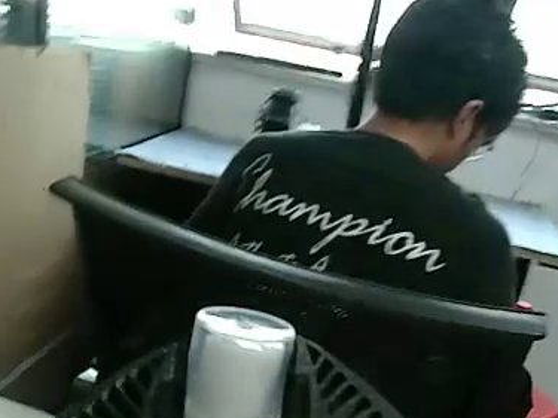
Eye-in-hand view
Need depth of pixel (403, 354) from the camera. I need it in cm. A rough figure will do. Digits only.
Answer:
64
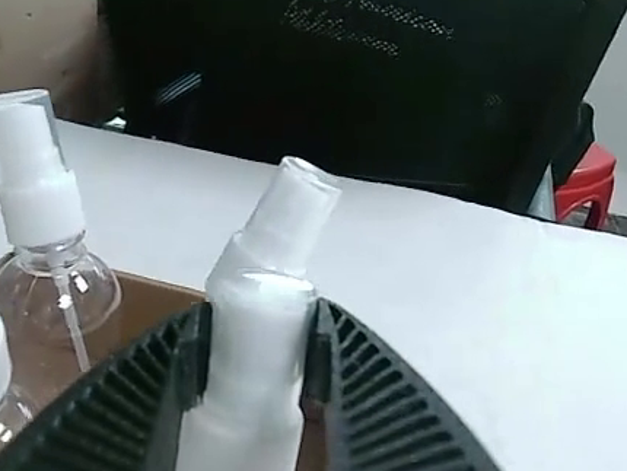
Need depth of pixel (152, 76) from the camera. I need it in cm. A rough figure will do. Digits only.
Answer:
63
